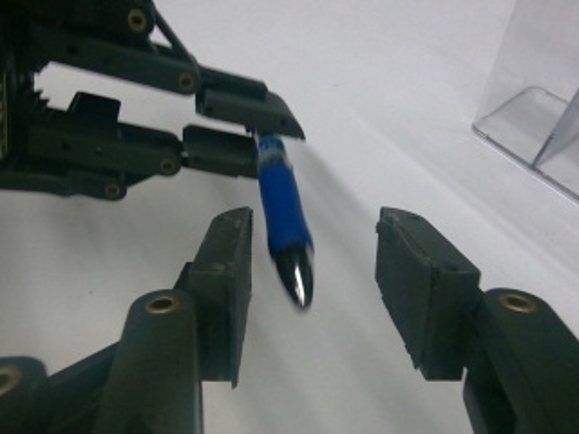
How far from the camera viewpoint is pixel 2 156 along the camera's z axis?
118 mm

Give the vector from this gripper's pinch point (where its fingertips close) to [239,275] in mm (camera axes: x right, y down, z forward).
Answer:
(-16, 3, -36)

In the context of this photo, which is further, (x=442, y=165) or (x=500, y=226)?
(x=442, y=165)

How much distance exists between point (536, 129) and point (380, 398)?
0.152 meters

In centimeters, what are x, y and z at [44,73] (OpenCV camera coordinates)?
(-19.8, -11.6, 30.9)

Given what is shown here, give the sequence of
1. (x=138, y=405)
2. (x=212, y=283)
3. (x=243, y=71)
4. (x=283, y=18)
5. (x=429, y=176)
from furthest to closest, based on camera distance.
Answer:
(x=283, y=18) → (x=243, y=71) → (x=429, y=176) → (x=212, y=283) → (x=138, y=405)

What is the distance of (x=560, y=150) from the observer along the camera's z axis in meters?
0.206

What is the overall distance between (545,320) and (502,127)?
0.185 metres

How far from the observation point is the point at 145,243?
0.214m

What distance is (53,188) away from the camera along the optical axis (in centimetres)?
13.2

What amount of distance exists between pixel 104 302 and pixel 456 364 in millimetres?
174

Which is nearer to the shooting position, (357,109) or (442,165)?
(442,165)

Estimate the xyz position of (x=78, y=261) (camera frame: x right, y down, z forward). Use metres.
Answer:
(-0.116, 0.024, 0.212)

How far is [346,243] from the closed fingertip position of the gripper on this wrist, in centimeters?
9.3

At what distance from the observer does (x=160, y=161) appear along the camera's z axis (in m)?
0.141

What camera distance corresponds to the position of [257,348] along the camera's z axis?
0.584 feet

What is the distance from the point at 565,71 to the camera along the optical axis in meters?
0.171

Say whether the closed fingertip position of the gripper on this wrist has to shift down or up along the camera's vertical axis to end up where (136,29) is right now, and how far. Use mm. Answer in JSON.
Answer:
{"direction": "up", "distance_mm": 64}

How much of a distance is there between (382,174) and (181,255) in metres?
0.120

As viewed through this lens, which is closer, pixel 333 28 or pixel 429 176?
pixel 429 176

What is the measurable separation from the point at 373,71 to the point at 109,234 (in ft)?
0.659

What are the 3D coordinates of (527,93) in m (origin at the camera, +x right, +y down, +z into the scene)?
(0.115, -0.060, 0.193)

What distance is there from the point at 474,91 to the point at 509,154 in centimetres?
5.4

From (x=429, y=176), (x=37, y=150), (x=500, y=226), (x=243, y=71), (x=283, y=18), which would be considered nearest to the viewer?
(x=37, y=150)

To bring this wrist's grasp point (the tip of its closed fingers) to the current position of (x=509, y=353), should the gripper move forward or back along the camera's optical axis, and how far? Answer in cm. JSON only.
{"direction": "back", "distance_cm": 5.3}

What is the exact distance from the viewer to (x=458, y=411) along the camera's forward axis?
157 millimetres

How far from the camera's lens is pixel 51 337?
0.189m
